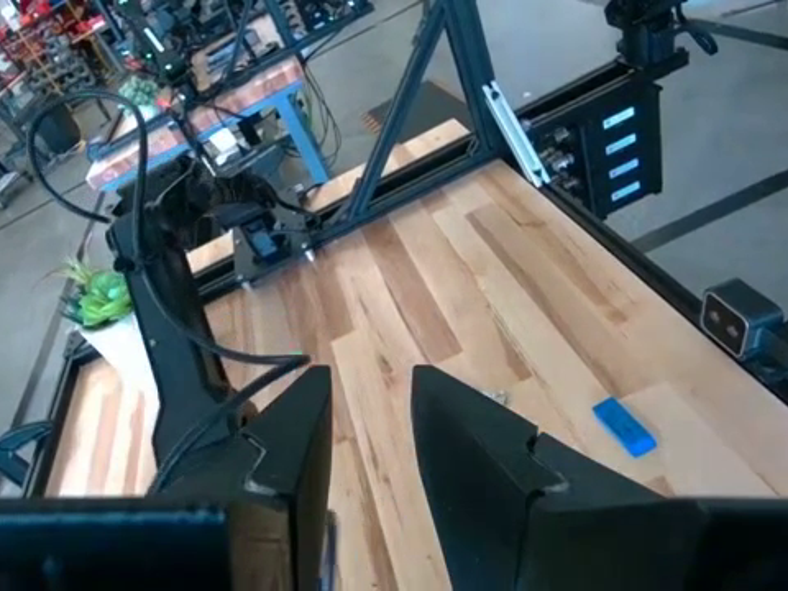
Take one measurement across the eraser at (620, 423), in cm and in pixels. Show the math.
Real size ≈ 5.1 cm
Opposite edges: (599, 402), (647, 450)
Apparent size = √((647 - 599)² + (450 - 402)²) = 68 px
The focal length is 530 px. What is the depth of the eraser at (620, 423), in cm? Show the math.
Distance = focal length × real size / apparent size = 530 × 5.1 / 68 = 39.8 cm
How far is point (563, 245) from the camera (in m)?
0.59
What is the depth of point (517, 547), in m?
0.06
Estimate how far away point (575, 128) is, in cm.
76.4
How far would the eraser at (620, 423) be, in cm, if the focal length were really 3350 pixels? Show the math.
Distance = focal length × real size / apparent size = 3350 × 5.1 / 68 = 251.2 cm
